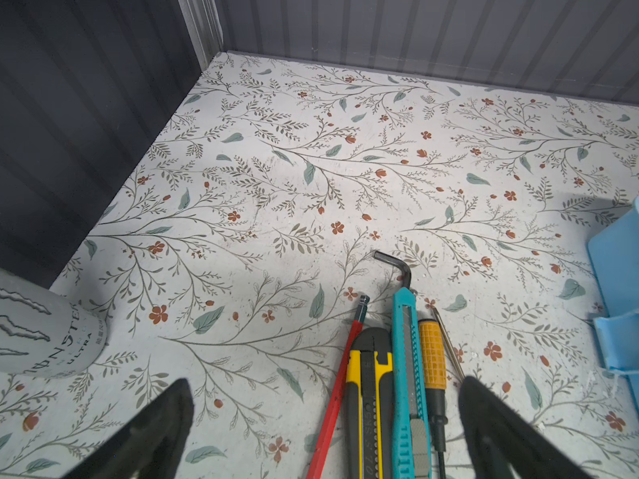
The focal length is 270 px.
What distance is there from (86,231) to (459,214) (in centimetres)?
49.1

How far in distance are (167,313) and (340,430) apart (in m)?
0.196

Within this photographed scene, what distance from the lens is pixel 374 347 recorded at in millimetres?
239

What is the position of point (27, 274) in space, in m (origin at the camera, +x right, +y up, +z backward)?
(-0.327, -0.036, -0.310)

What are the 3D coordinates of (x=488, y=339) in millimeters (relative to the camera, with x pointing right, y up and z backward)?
(169, -92, -265)

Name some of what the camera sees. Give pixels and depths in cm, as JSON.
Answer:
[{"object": "orange screwdriver", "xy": [432, 352], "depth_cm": 24.1}, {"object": "black hex key", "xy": [396, 262], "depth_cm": 29.7}, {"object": "teal knife", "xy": [408, 372], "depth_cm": 23.7}, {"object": "thin red rod", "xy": [338, 385], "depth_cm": 23.9}, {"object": "white can", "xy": [15, 323], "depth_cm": 18.2}]

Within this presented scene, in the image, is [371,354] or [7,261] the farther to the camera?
[7,261]

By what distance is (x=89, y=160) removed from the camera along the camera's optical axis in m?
0.359

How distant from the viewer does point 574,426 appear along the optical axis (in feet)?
0.749

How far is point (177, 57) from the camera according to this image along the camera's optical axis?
19.18 inches

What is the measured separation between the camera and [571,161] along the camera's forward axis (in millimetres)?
385

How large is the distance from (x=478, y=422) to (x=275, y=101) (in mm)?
467

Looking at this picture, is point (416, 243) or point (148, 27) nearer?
point (416, 243)

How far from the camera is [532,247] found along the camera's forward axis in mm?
315

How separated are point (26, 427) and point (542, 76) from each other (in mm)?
820

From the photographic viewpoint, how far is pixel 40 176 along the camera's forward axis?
0.307m

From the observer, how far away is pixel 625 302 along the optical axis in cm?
25.7
